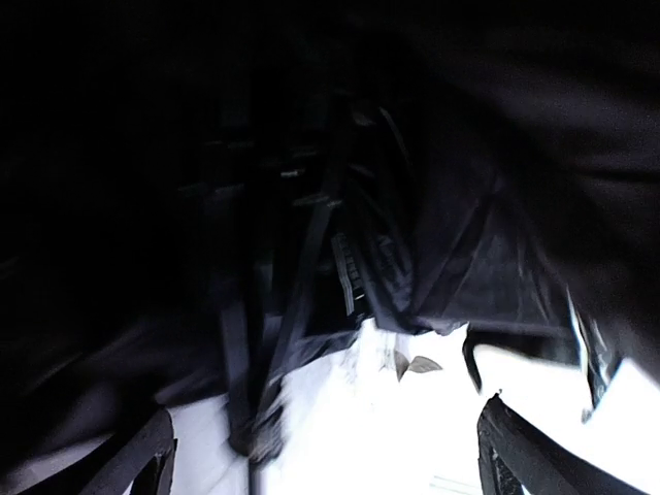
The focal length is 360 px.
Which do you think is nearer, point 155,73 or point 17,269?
point 17,269

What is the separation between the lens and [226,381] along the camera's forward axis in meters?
0.115

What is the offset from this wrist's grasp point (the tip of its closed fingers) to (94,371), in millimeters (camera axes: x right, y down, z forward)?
(-59, -19, -19)

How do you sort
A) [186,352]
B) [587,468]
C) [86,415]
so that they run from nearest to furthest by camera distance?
[587,468] → [86,415] → [186,352]

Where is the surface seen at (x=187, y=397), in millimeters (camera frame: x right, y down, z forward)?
(-43, 49, 101)

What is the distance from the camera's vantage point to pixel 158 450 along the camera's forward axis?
0.081m

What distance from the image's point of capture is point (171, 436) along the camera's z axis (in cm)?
9.0

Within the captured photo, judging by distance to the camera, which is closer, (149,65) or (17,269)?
(17,269)

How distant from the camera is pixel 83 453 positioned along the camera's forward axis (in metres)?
0.069

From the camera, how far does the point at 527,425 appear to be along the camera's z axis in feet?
0.234

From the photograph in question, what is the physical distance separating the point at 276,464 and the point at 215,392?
6.5cm

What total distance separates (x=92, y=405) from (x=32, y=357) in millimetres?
22

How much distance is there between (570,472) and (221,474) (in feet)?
0.391

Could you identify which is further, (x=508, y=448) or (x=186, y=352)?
(x=186, y=352)

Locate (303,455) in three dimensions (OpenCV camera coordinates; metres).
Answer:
(-0.009, 0.110, 0.164)

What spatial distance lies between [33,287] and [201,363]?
0.059 metres

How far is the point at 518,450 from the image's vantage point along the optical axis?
6.8 cm

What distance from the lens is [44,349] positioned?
0.063 metres

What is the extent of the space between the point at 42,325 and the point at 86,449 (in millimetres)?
37

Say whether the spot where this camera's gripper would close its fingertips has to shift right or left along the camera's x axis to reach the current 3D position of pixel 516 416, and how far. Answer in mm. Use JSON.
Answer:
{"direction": "right", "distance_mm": 50}

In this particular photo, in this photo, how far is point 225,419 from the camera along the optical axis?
116 mm

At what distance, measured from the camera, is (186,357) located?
0.328 ft

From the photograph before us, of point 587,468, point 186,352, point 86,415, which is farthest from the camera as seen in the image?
point 186,352

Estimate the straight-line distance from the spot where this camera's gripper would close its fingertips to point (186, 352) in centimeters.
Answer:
4.7

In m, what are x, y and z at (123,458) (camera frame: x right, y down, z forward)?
(-0.046, 0.050, 0.064)
